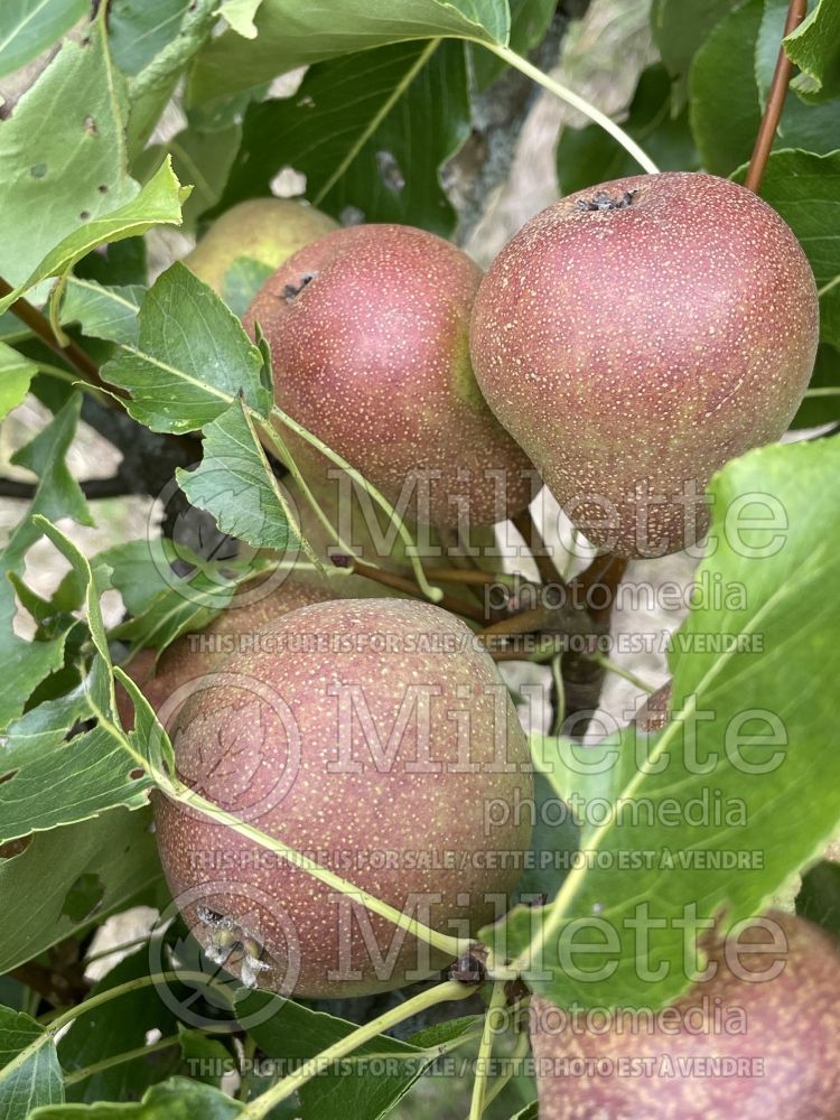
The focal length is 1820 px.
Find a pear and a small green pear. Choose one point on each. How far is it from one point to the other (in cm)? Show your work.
Pear: at (646, 347), depth ≈ 29.1 cm
Small green pear: at (257, 236), depth ≈ 38.4 cm
Gap across the image ≈ 7.8 cm
Depth gap = 38.4 − 29.1 = 9.3 cm
Distance = √(gap across the image² + depth gap²) = √(7.8² + 9.3²) = 12.1 cm
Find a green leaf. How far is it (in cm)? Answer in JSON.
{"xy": [365, 136], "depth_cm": 41.8}
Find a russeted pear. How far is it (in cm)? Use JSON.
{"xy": [347, 798], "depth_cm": 29.3}
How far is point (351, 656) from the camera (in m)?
0.305
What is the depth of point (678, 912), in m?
0.262
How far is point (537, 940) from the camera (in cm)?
27.1
